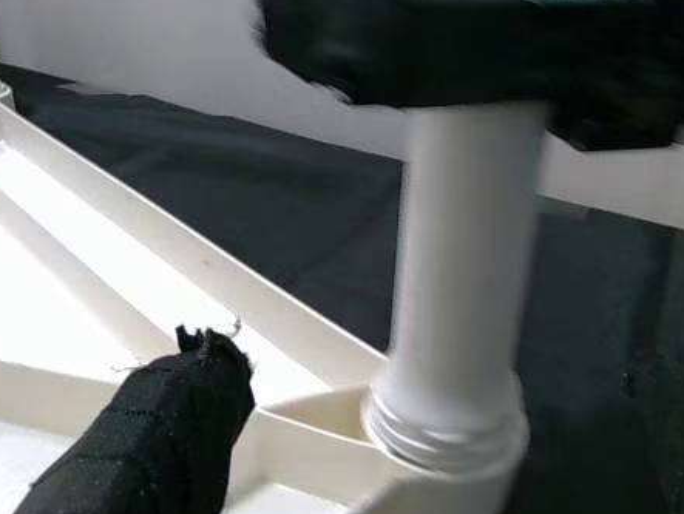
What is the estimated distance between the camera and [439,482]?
0.217m

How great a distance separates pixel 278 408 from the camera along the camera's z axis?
0.787 feet

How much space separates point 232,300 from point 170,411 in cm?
27.8

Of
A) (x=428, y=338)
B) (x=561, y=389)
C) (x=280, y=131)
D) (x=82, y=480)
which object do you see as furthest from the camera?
(x=280, y=131)

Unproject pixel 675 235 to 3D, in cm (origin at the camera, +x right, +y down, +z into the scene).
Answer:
(26.0, -1.7, 46.9)

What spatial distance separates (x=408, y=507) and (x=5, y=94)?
1.812 feet

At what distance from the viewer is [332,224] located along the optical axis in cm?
47.2

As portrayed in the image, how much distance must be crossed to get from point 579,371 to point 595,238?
0.564ft

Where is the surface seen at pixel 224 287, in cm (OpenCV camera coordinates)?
(-6.5, 1.7, 35.8)

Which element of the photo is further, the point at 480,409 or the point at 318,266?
the point at 318,266

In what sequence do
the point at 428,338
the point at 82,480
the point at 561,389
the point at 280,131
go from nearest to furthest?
the point at 82,480 < the point at 428,338 < the point at 561,389 < the point at 280,131

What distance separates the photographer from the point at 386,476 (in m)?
0.221

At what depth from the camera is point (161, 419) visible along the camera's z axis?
7.5cm

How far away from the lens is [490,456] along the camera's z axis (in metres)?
0.219

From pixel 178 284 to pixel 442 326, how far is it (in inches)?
8.61

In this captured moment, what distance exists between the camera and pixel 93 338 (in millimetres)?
338

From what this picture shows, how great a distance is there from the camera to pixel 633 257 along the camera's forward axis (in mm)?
443

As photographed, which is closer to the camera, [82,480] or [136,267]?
[82,480]

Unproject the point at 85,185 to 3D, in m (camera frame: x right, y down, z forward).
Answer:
(-0.186, -0.051, 0.480)

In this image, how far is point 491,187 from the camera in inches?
7.02

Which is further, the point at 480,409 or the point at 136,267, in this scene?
the point at 136,267

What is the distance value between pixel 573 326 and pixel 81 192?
362mm

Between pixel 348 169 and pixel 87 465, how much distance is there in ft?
1.640
